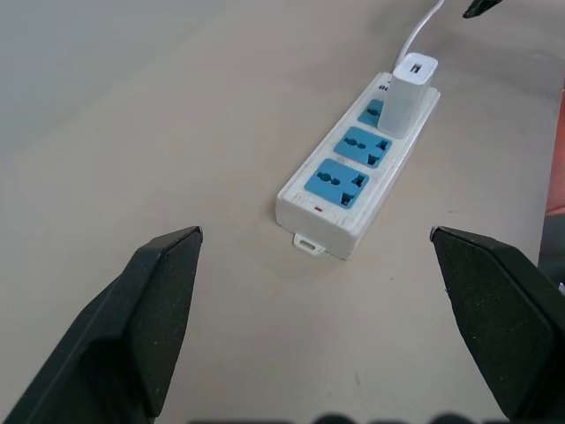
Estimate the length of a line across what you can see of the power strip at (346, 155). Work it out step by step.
True size ≈ 5.9 cm
Edge pixels: (321, 141), (392, 183)
Apparent size = √((392 − 321)² + (183 − 141)²) = 82 px
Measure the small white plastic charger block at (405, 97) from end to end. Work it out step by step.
True size ≈ 5.7 cm
Edge pixels: (392, 135), (420, 54)
Apparent size = √((420 − 392)² + (135 − 54)²) = 86 px
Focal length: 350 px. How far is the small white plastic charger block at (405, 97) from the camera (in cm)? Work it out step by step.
Depth = focal length × true size ÷ apparent size = 350 × 5.7 ÷ 86 = 23.2 cm
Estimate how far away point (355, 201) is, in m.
0.223
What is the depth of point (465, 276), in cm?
8.6
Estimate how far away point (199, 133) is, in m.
0.307
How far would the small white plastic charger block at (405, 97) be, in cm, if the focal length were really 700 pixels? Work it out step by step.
Depth = focal length × true size ÷ apparent size = 700 × 5.7 ÷ 86 = 46.4 cm
